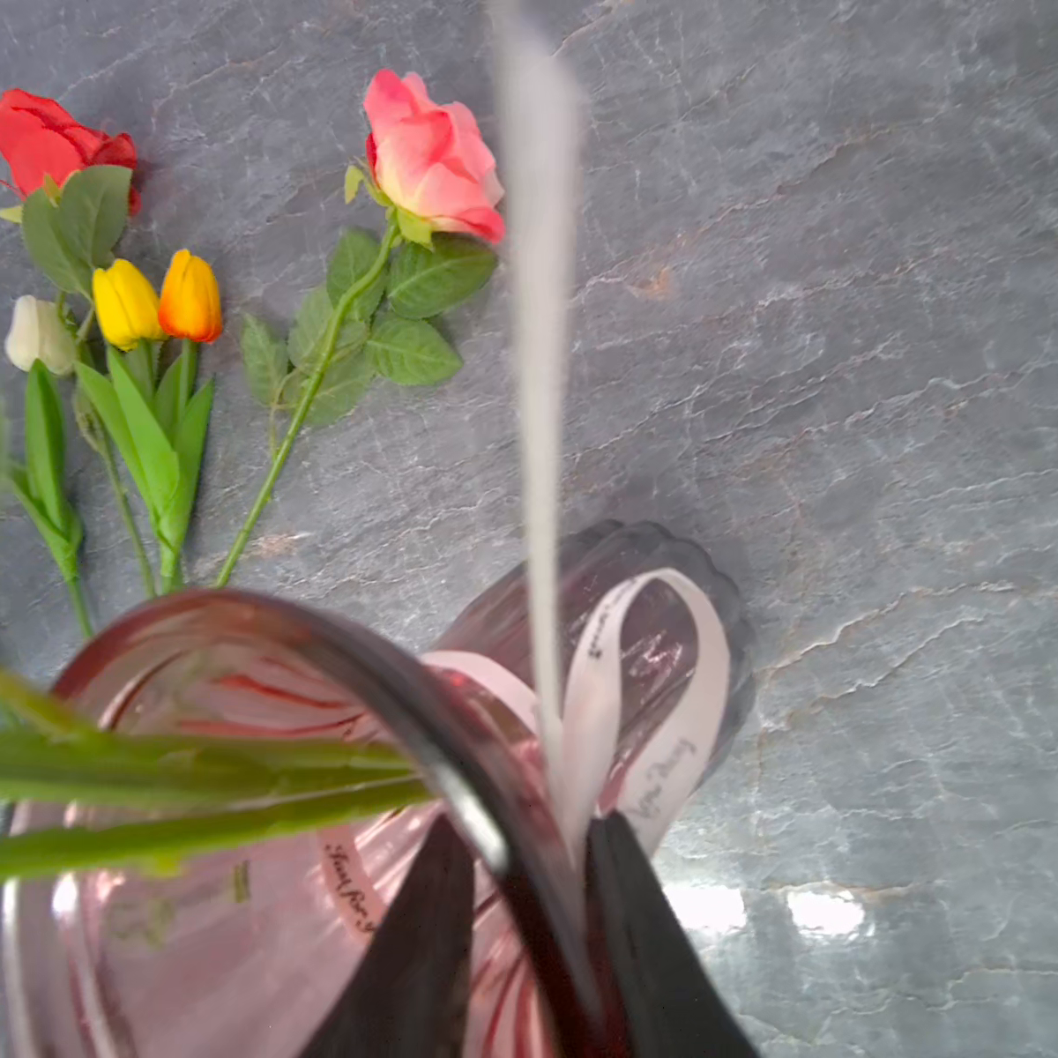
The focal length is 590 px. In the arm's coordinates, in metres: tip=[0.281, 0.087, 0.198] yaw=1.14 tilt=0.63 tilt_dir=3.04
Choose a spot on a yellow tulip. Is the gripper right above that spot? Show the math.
Yellow tulip: pixel (123, 295)
Going straight down, the gripper lands at: (622, 687)
Gap right in the picture ≈ -0.269 m
Gap up in the picture ≈ 0.193 m
Picture right, in the arm's axes = (cos(yaw), sin(yaw)) = (cos(1.14), sin(1.14)) = (0.418, 0.909)
Picture up, in the arm's axes = (-sin(yaw), cos(yaw)) = (-0.909, 0.418)
Move = gap right * picture right + gap up * picture up = -0.269 * (0.418, 0.909) + 0.193 * (-0.909, 0.418) = (-0.288, -0.164) m
Target = tip + move = (0.281, 0.087) + (-0.288, -0.164) = (-0.007, -0.077) m
Distance to move = sqrt((-0.288)^2 + (-0.164)^2) = 0.331 m
Lined up (within 0.02 m)? 0.331 >= 0.02, so no
